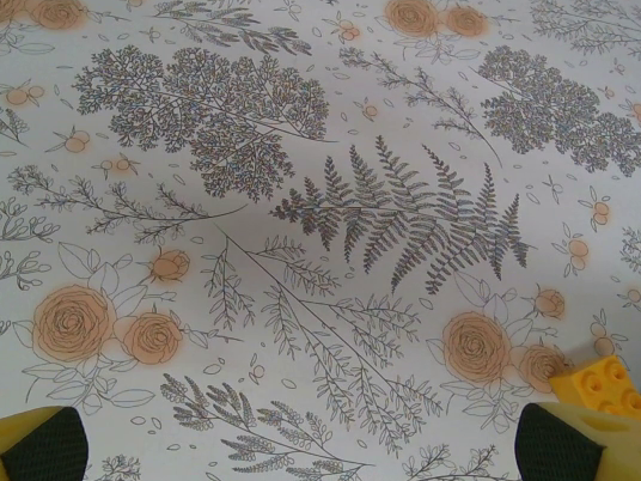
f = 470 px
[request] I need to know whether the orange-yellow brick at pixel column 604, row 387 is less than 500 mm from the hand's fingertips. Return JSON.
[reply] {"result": true}
